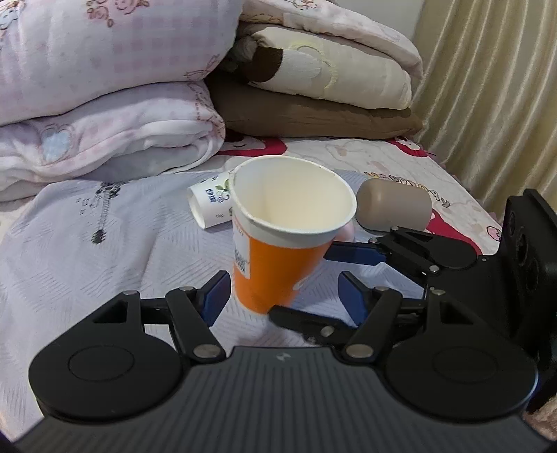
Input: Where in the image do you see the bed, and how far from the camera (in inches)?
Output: 104,244, 9.8 in
